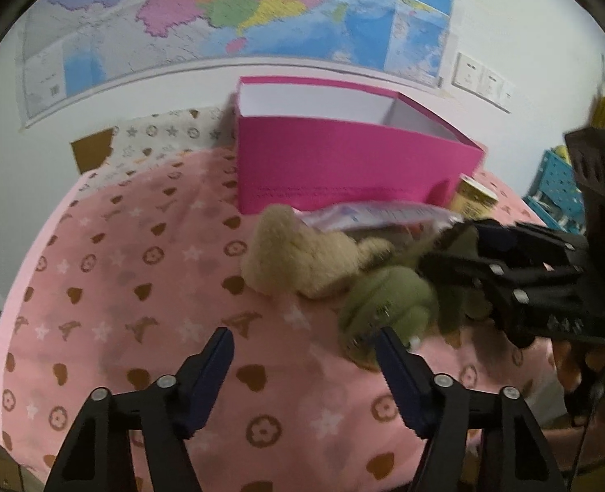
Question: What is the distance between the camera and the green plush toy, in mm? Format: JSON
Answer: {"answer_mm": 127}

